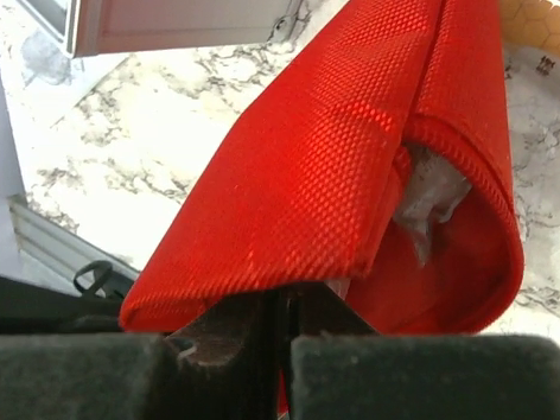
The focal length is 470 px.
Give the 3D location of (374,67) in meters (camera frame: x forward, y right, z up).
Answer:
(0.099, 0.020, 0.031)

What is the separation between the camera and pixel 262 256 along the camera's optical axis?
8.8 centimetres

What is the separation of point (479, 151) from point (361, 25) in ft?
0.14

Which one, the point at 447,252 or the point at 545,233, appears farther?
the point at 545,233

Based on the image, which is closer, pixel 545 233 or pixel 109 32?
pixel 109 32

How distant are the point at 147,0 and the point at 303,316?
13.3 centimetres

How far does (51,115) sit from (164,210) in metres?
0.16

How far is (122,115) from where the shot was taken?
369mm

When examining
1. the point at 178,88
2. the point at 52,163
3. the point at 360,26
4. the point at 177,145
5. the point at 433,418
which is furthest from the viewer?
the point at 52,163

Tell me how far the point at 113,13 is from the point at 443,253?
13.8cm

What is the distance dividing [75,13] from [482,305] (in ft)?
0.52

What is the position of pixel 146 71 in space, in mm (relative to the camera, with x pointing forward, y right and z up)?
(331, -94, 98)

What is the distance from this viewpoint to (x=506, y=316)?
0.705 feet

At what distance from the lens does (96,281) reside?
47.0 cm

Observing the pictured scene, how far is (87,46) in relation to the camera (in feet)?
0.53

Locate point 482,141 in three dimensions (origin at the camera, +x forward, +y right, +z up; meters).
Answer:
(0.097, 0.043, 0.015)

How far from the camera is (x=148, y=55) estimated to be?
32.5 cm

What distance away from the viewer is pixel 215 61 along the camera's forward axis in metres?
0.28

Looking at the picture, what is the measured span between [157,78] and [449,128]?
274 mm

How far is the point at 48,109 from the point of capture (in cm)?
44.1

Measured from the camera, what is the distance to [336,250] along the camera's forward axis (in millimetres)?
81

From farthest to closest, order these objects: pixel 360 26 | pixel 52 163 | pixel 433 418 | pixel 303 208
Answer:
pixel 52 163 → pixel 360 26 → pixel 303 208 → pixel 433 418

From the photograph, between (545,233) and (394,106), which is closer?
(394,106)
